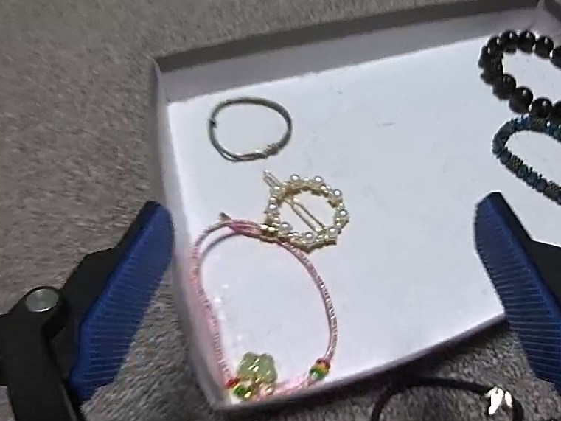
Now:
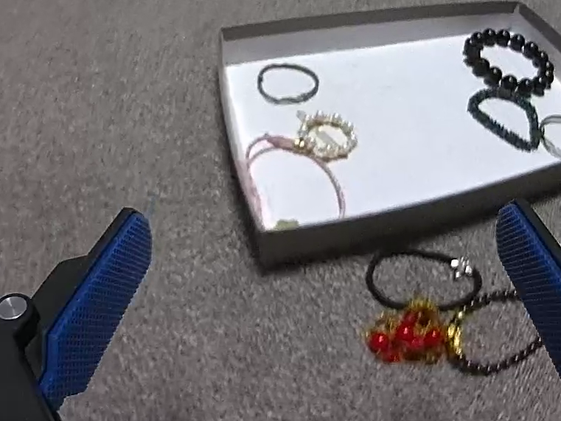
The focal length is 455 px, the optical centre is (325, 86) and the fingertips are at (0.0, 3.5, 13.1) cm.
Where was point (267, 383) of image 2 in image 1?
out of view
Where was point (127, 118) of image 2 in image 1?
[46, 187]
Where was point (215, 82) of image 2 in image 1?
[153, 130]
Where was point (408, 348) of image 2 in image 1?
out of view
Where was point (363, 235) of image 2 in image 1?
[365, 380]
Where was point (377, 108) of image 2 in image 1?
[372, 158]
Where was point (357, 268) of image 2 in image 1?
[358, 413]
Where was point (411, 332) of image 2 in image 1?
out of view
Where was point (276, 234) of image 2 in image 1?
[241, 393]
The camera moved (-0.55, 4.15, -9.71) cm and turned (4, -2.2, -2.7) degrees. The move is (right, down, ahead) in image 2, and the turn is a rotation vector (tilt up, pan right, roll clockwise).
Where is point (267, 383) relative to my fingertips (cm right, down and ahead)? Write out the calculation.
Match in image 1: out of view, so can't triangulate
Estimated depth ≈ 18.1 cm
Right of the camera ≈ -2.8 cm
Down from the camera ≈ 14.1 cm
Offset = (right, down, depth) - fingertips = (-2.8, 14.1, 18.1) - (0.0, 3.5, 13.1) = (-2.8, 10.6, 5.0) cm
Would the fingertips close on that exact spot? no
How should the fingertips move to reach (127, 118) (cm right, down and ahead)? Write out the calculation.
Match in image 1: (46, 187)
Lens distortion: too large to triangulate
Estimated depth ≈ 31.6 cm
Right of the camera ≈ -14.7 cm
Down from the camera ≈ 2.4 cm
Offset = (right, down, depth) - fingertips = (-14.7, 2.4, 31.6) - (0.0, 3.5, 13.1) = (-14.7, -1.1, 18.5) cm
Would the fingertips close on that exact spot? no
